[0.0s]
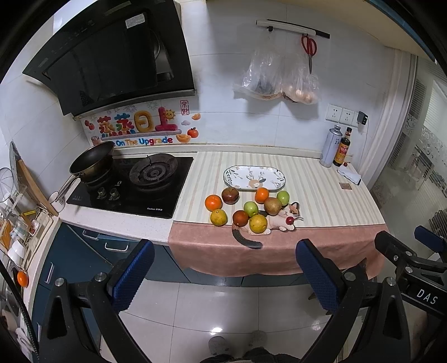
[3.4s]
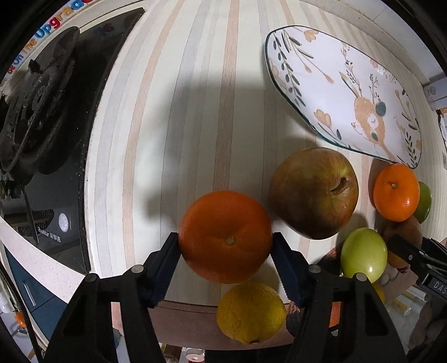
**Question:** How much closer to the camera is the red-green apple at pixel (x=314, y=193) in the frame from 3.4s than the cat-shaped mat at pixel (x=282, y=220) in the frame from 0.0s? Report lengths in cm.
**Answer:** 52.2

